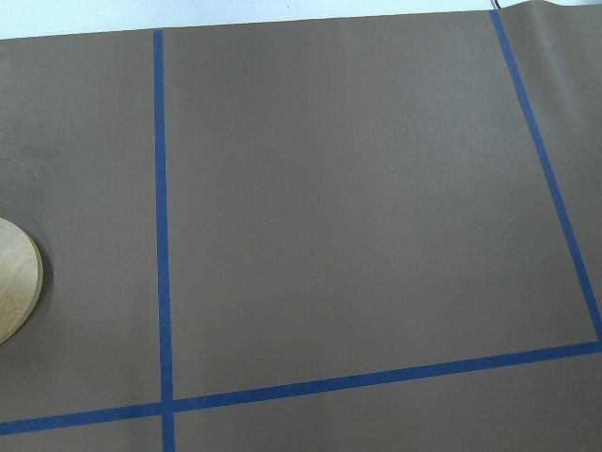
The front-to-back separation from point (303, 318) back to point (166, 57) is 3 in.
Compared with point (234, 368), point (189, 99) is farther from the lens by 3 in.
